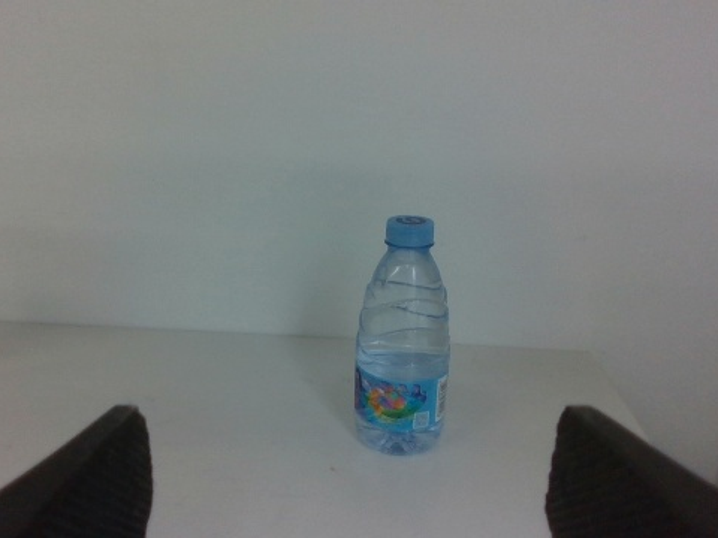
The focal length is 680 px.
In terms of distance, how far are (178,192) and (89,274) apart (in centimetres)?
13.0

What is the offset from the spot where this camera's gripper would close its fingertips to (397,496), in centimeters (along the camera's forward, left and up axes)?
(32.7, -2.5, -11.7)

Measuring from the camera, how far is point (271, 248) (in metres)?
0.652

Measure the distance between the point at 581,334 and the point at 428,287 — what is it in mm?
274

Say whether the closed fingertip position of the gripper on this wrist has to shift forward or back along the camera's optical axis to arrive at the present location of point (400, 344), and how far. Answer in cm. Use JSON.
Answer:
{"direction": "forward", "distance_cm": 34.2}

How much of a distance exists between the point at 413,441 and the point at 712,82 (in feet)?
1.296

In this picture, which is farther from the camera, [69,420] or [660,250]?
[660,250]

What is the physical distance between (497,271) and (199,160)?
0.299 m

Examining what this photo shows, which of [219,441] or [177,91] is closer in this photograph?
[219,441]

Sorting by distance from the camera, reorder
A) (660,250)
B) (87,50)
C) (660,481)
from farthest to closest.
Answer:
1. (660,250)
2. (87,50)
3. (660,481)

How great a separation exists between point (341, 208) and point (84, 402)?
28.1 centimetres

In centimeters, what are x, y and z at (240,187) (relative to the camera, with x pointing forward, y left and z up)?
(63.3, 11.2, 7.7)

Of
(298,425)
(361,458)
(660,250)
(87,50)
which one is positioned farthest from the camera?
(660,250)

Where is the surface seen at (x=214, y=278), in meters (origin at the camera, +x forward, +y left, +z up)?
(0.664, 0.143, -0.010)

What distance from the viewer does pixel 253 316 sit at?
0.676 metres

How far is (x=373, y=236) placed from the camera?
64.5 cm

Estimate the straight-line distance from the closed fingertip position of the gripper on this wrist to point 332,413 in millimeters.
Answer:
429

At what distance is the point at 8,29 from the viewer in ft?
1.938

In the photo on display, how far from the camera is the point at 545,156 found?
61.6 centimetres

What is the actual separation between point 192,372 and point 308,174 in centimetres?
20.9

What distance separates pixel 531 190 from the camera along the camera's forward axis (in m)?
0.626

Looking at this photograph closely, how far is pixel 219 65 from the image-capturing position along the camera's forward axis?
0.596 meters

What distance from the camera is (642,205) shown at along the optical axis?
62.8 centimetres

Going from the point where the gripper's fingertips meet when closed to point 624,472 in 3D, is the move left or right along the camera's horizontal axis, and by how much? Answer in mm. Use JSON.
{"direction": "right", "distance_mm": 37}

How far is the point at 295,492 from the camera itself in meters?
0.442

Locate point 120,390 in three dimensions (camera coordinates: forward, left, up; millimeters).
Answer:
(555, 198, -101)

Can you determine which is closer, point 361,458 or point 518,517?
point 518,517
